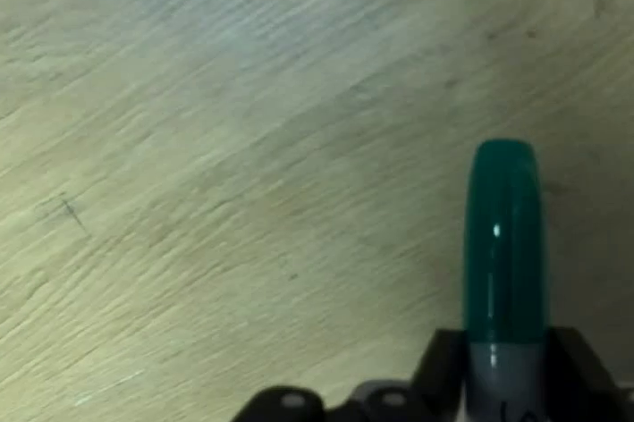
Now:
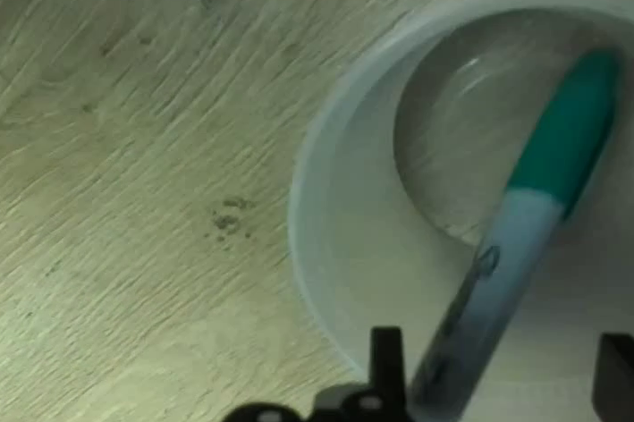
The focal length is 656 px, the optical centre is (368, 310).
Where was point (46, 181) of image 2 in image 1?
[378, 145]
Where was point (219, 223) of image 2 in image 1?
hidden
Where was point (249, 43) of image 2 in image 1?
[620, 49]
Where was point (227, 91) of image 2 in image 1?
[584, 87]
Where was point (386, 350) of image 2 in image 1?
on the gripper
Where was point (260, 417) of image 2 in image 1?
on the gripper
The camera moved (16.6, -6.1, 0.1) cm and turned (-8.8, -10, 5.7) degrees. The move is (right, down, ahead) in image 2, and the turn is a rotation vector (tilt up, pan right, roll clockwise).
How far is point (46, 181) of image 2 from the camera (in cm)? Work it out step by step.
Same point in image 1: (378, 145)
Lens distortion: small
Without the rotation = (378, 145) rotated by (8.8, 10, -5.7) degrees = (475, 23)
Parallax in x = 475 - 46 = 429 px
Pixels from centre = 475 - 368 = 107 px
Depth = (focal length * move right - pixels from centre * move ahead) / parallax = (656 * 16.6 - 107 * 0.1) / 429 = (10889.6 - 10.7) / 429 = 10878.9 / 429 = 25.4 cm
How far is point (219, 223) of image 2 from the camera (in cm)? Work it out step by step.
Same point in image 1: hidden, so can't triangulate
Depth ≈ 25.5 cm
